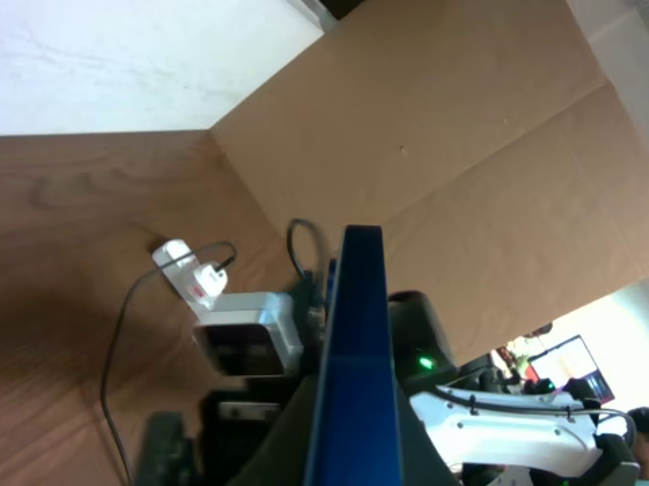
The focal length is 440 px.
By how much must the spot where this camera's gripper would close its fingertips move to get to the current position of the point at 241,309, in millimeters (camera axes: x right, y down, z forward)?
(-47, 0, 129)

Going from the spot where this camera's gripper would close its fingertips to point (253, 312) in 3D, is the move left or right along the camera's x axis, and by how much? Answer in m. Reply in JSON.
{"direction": "left", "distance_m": 0.040}

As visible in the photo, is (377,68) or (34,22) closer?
(34,22)

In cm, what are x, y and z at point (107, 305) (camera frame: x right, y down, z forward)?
(-26.7, 7.8, 56.1)

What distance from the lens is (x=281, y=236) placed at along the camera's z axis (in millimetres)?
1092

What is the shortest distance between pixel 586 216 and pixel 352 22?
631 millimetres

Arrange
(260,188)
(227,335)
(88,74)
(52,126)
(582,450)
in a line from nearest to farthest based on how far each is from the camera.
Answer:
(227,335) < (582,450) < (88,74) < (52,126) < (260,188)

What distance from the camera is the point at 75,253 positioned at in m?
0.564

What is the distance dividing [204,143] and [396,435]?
1024 millimetres

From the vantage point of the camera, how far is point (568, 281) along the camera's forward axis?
0.928m

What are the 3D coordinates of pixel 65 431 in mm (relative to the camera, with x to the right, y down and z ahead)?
(-250, 183, 440)

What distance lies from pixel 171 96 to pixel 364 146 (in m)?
0.404

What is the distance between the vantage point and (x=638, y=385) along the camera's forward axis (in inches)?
133.85

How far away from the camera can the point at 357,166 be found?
98.3cm

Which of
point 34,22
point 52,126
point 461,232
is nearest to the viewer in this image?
point 34,22

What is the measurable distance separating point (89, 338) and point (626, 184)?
95.7cm

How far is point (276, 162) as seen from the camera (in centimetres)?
103.4

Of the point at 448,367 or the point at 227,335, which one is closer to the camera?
the point at 227,335

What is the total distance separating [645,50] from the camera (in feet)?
9.264

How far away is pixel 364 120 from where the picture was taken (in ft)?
3.112

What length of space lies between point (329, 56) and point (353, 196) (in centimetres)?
30.5

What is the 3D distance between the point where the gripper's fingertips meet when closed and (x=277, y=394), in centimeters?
17.4

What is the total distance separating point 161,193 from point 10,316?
0.362 m

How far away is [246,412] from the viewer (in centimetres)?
25.3

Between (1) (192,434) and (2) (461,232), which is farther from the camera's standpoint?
(2) (461,232)

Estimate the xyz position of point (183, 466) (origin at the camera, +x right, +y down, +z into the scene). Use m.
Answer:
(-0.072, 0.114, 0.228)

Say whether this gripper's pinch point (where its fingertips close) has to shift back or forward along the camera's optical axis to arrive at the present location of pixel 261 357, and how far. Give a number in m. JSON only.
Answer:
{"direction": "forward", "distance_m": 0.136}
